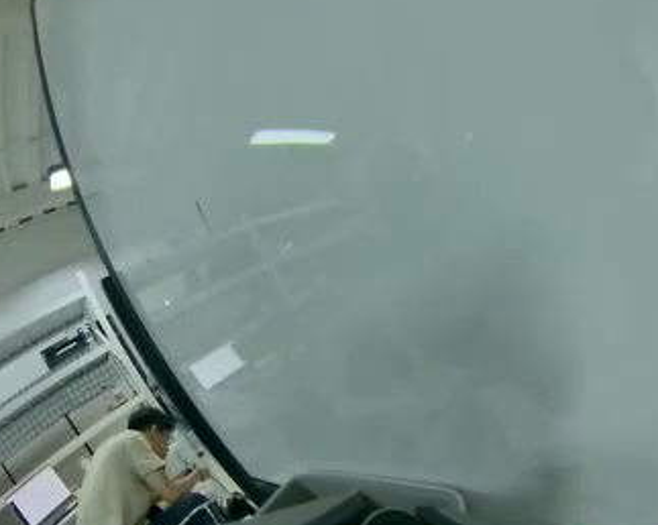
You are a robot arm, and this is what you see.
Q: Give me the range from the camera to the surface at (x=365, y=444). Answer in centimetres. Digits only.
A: 15.2
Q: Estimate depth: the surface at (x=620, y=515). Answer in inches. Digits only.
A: 2.4
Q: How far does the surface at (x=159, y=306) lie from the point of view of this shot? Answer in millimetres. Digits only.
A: 282
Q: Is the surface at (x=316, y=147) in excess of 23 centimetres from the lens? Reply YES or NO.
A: NO
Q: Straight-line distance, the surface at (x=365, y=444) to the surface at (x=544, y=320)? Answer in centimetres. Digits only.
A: 12.4
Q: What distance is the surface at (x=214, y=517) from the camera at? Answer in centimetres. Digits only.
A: 102.8
